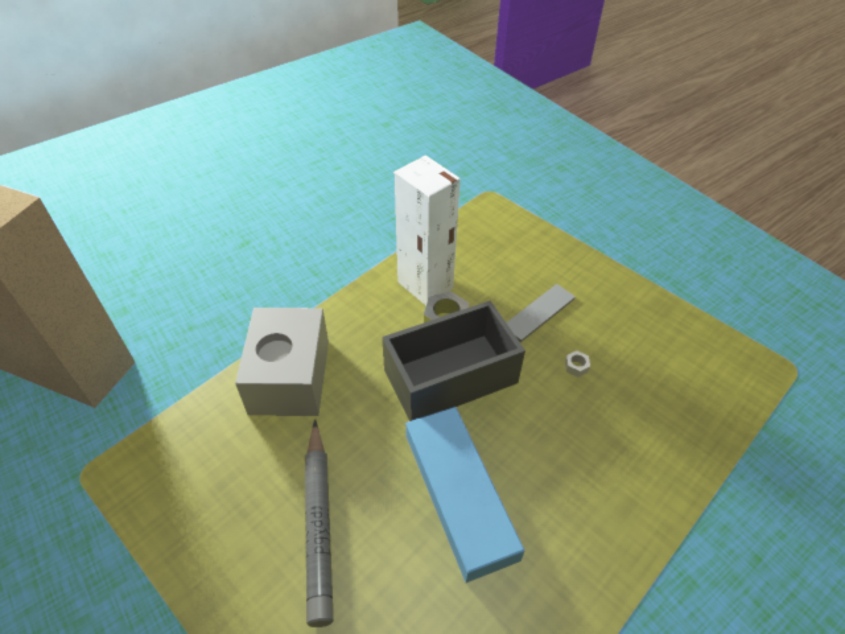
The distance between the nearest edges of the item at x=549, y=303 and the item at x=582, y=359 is 1.4 inches.
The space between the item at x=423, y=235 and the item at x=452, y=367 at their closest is 1.7 inches.
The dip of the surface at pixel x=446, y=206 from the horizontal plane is 90 degrees.
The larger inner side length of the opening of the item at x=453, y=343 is 3.0 inches.
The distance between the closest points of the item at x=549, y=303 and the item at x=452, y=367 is 0.6 inches.
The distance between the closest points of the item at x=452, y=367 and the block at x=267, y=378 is 1.7 inches.
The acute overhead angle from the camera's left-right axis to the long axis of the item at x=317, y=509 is 82 degrees.
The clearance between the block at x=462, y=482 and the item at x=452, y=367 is 0.3 inches.
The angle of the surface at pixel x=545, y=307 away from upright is 90 degrees.
